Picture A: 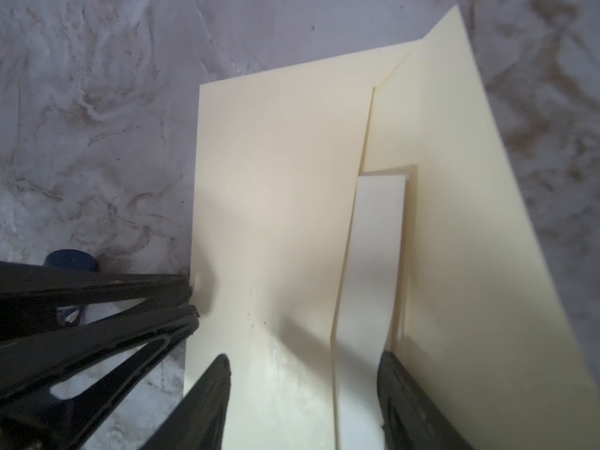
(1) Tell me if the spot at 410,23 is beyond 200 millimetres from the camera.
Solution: No
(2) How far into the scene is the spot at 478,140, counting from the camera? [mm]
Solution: 85
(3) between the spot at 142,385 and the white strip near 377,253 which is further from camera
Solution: spot at 142,385
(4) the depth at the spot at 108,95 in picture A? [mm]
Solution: 172
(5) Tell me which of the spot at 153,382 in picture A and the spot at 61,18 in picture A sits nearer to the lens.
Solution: spot at 153,382 in picture A
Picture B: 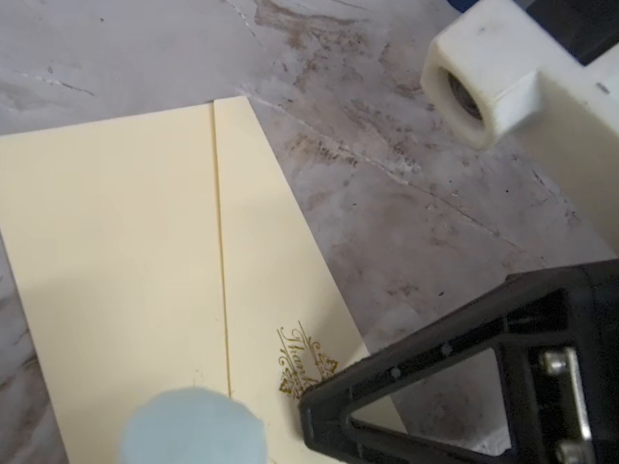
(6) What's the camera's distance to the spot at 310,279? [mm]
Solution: 183
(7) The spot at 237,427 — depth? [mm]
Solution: 69
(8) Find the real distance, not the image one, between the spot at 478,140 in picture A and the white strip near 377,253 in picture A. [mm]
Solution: 50
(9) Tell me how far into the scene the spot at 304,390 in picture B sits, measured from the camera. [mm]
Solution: 155
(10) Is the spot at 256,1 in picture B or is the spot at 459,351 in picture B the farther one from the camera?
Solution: spot at 256,1 in picture B
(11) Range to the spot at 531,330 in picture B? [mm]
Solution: 130
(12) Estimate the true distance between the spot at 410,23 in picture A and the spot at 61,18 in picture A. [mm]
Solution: 263
